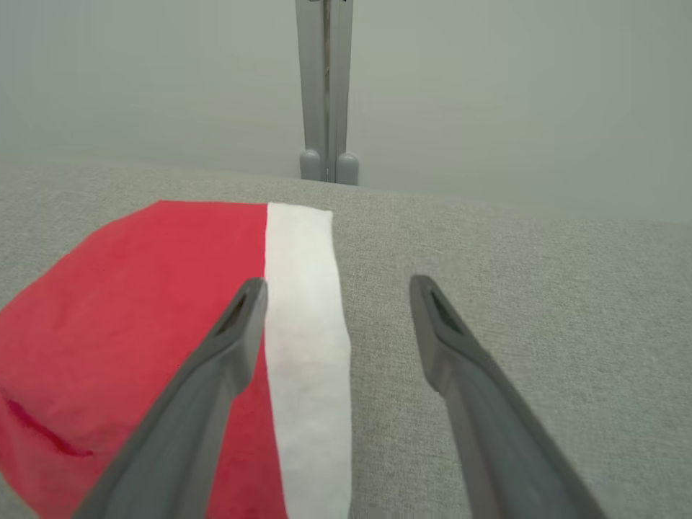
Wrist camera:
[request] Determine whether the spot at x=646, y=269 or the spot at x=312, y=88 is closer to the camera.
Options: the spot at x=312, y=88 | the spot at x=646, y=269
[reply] the spot at x=646, y=269
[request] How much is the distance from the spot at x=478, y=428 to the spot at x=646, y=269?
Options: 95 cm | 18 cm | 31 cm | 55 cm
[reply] 31 cm
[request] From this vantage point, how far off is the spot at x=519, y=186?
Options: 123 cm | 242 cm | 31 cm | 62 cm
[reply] 62 cm
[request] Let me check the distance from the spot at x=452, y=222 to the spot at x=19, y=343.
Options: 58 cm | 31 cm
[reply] 31 cm
